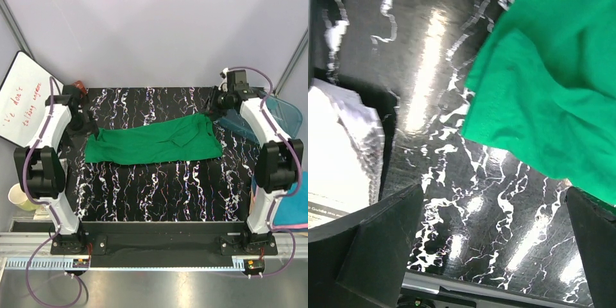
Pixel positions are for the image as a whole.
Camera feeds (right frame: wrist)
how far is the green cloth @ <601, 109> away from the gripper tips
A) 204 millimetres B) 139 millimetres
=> B
